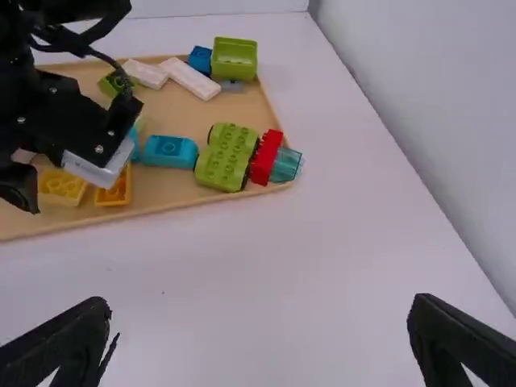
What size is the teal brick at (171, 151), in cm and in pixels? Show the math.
Physical size ≈ 6.1 cm
Endpoints: (144, 149), (197, 154)
Apparent size = √((197 - 144)² + (154 - 149)²) = 53 px
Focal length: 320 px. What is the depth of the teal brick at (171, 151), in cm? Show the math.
Depth = focal length · physical size / apparent size = 320 · 6.1 / 53 = 36.8 cm
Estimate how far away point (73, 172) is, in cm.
25.9
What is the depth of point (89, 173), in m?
0.26
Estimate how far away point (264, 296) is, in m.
0.31
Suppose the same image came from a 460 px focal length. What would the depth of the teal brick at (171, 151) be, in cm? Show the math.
Depth = focal length · physical size / apparent size = 460 · 6.1 / 53 = 52.9 cm
